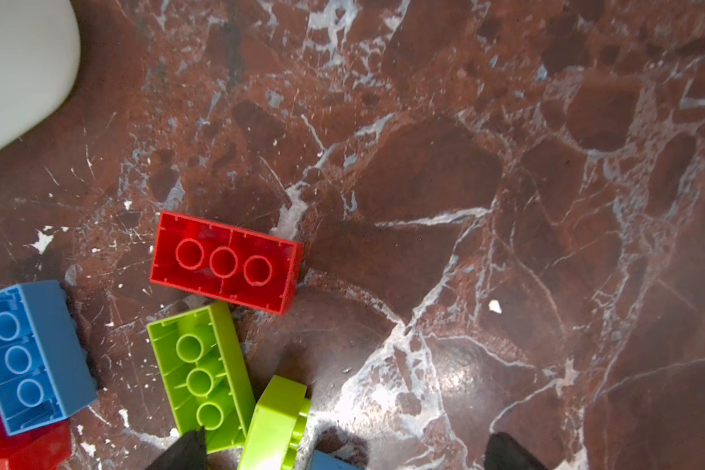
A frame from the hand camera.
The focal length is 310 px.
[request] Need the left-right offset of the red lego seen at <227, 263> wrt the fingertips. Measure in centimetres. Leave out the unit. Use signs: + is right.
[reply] -5.3
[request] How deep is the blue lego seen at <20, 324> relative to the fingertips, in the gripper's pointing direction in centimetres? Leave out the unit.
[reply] 6.2
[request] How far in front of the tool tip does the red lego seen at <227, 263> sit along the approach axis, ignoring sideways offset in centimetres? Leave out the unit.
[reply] 7.2
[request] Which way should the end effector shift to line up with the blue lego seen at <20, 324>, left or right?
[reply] left
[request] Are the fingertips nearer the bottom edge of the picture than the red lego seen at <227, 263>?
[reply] yes
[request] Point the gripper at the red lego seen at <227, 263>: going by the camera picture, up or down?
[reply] up
